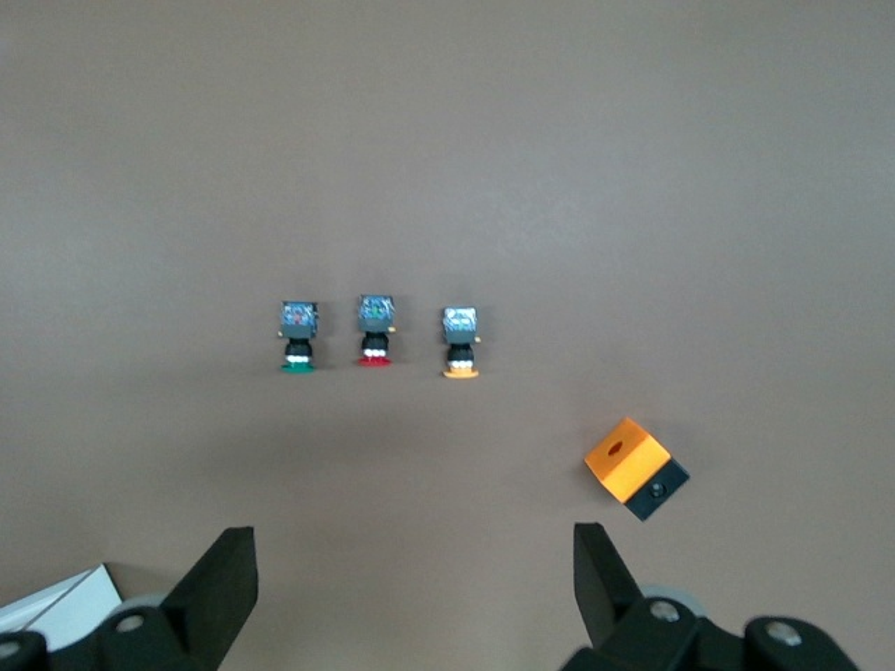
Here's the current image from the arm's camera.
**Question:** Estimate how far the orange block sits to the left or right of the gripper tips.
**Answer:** 20.1 centimeters to the right

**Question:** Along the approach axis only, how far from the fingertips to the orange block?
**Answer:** 38.7 centimeters

